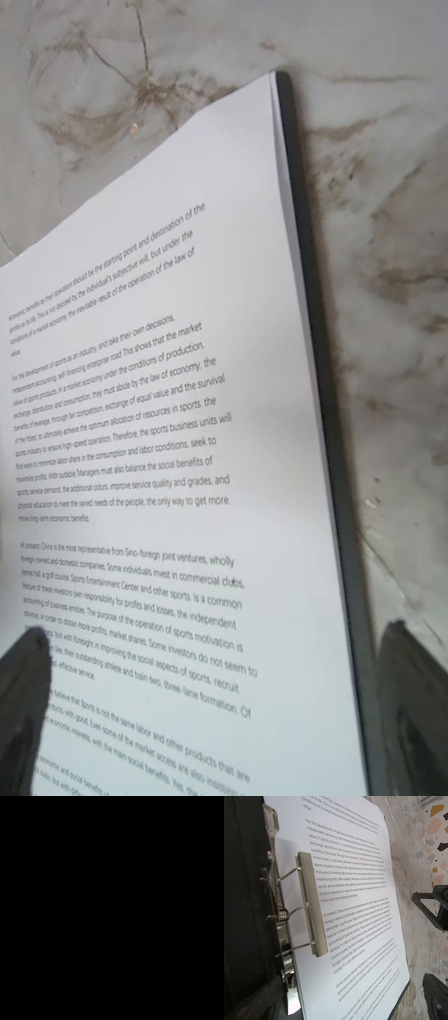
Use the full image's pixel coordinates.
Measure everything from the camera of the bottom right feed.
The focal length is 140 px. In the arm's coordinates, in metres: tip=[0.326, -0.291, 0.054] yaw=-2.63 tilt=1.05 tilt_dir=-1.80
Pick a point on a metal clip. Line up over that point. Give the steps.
Metal clip: at (311, 902)
Where the gripper would land: (315, 976)
Gap right in the image ≈ -0.010 m
Gap up in the image ≈ 0.058 m
Image right, in the arm's axes = (cos(yaw), sin(yaw)) = (cos(-2.63), sin(-2.63)) = (-0.872, -0.490)
Image up, in the arm's axes = (-sin(yaw), cos(yaw)) = (0.490, -0.872)
Move = gap right × image right + gap up × image up = -0.010 × (-0.872, -0.490) + 0.058 × (0.490, -0.872) = (0.037, -0.046) m
Target = tip + move = (0.326, -0.291) + (0.037, -0.046) = (0.363, -0.337) m
Length of the move = √(0.037² + (-0.046)²) = 0.059 m
Lined up to begin with (within 0.02 m)? 0.059 ≥ 0.02, so no
